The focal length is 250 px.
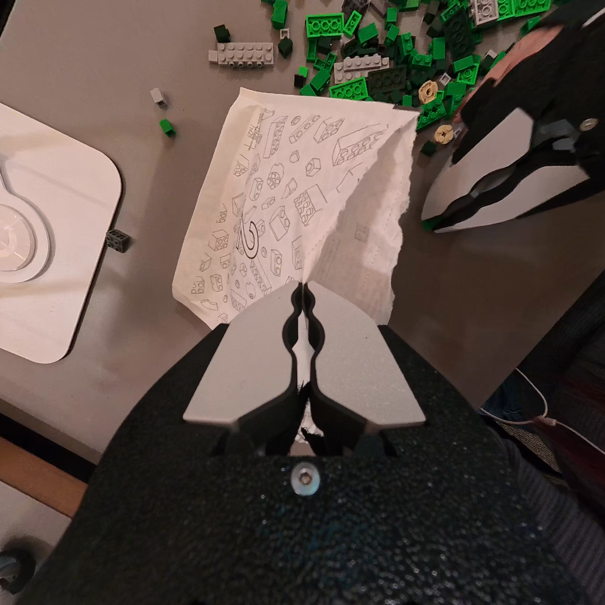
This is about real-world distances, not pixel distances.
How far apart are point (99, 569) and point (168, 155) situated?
0.28 m

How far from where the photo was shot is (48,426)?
286mm

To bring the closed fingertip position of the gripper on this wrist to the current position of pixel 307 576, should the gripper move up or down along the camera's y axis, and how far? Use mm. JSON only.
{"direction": "down", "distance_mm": 51}

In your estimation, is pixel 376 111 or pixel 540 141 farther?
pixel 540 141

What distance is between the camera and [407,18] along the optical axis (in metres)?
0.22

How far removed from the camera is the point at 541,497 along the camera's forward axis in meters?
0.20

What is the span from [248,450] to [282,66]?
0.968 ft

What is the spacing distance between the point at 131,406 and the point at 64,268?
16.0 cm

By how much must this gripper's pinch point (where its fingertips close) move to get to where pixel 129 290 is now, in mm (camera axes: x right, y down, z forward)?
(-177, -3, 116)

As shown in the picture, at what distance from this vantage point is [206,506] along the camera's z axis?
0.150ft

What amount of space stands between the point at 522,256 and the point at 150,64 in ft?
1.29

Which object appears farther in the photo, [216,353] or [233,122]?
[233,122]

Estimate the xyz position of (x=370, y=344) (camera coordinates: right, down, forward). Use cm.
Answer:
(2.3, 1.4, 8.7)

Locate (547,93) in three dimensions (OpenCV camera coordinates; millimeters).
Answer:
(130, -111, 135)

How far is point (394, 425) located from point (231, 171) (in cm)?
22.4

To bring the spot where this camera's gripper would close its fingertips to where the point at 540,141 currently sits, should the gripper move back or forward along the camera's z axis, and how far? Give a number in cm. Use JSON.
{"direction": "forward", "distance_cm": 2.1}

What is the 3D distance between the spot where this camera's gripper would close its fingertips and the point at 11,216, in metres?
0.30

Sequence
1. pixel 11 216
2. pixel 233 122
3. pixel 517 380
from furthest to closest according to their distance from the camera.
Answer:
pixel 517 380
pixel 11 216
pixel 233 122

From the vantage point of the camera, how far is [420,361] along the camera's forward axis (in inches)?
3.20

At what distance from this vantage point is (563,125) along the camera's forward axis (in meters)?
0.16

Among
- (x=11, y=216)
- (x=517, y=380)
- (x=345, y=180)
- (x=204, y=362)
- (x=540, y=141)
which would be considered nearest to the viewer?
(x=204, y=362)

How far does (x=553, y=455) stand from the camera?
23.6 centimetres

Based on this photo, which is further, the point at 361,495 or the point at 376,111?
the point at 376,111

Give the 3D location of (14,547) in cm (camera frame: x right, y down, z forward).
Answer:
(-29.0, 24.6, 25.6)

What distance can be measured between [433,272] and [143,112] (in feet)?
1.03

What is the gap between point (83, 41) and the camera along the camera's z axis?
221 millimetres

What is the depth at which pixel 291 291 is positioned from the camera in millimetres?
115
